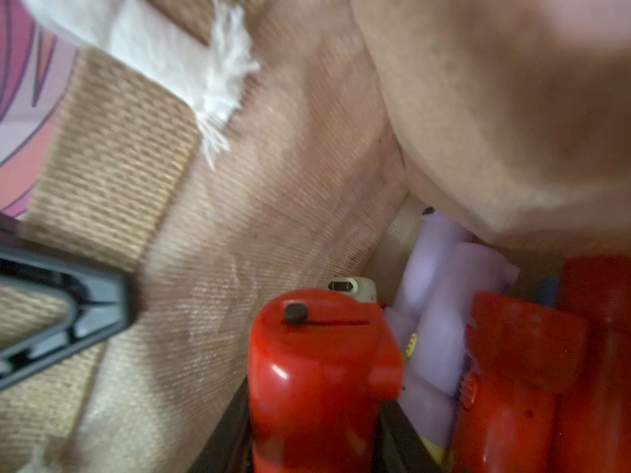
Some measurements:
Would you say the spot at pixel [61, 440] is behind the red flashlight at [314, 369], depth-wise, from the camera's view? Yep
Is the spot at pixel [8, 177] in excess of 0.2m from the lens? Yep
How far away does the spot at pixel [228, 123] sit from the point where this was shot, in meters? 0.081
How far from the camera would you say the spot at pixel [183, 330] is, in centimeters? 10.1
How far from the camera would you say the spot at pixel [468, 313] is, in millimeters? 157
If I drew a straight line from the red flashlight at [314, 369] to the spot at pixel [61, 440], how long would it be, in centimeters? 9.2
